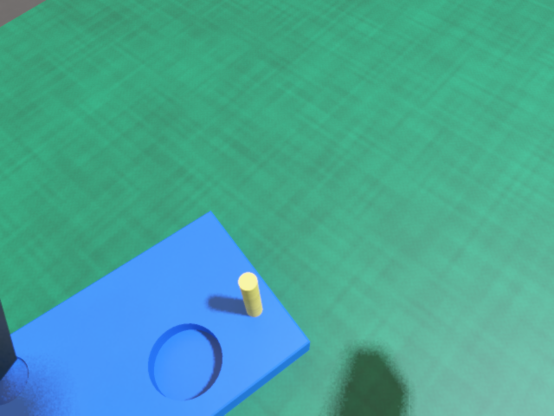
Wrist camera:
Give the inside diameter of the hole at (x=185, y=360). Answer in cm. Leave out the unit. 2.2
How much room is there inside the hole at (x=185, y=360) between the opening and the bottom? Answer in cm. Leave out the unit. 0.7
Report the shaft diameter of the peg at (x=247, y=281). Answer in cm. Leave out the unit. 0.5
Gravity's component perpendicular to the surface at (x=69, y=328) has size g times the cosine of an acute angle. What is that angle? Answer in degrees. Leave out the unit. 0
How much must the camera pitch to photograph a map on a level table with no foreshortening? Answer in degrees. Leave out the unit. 30
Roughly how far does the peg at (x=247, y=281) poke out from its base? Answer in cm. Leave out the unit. 2.4
